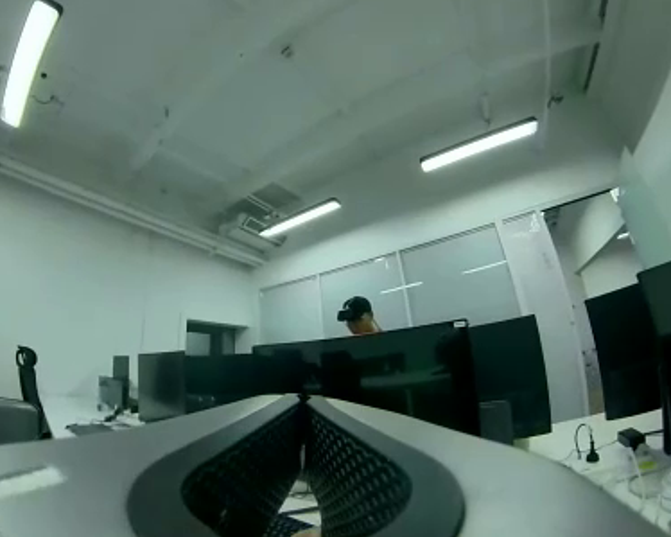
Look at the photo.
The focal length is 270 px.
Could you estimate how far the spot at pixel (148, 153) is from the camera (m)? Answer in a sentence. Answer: It's about 2.30 m away.
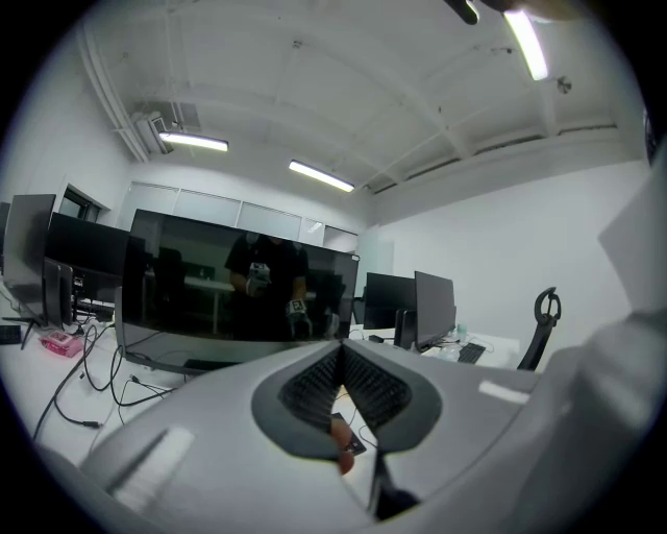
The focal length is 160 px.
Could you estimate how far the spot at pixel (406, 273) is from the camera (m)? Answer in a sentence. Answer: It's about 2.74 m away.
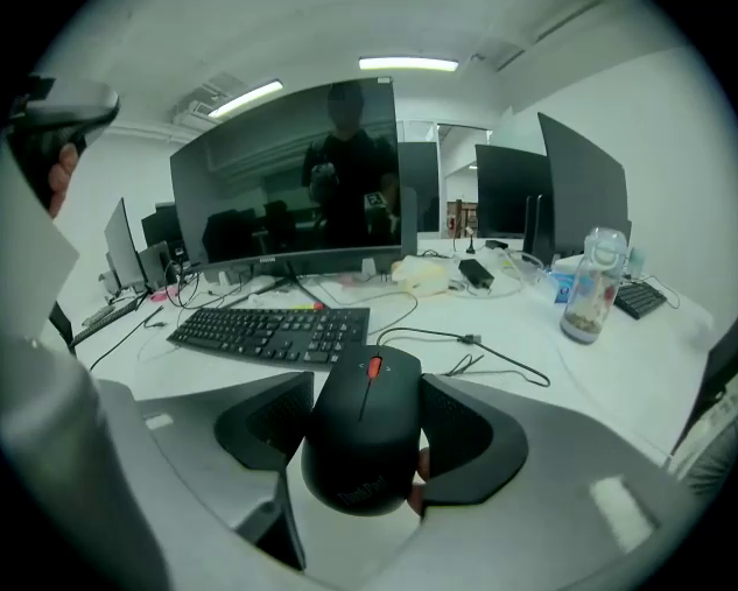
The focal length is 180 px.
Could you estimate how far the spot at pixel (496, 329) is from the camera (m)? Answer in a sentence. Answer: It's about 0.26 m away.
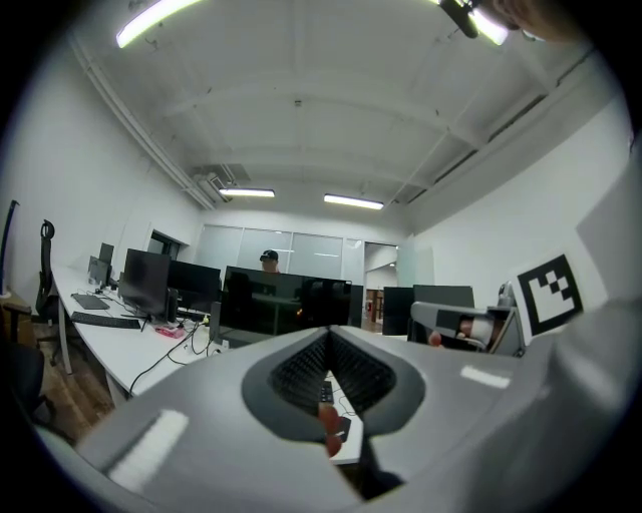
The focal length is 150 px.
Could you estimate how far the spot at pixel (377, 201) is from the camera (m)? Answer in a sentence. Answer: It's about 2.78 m away.
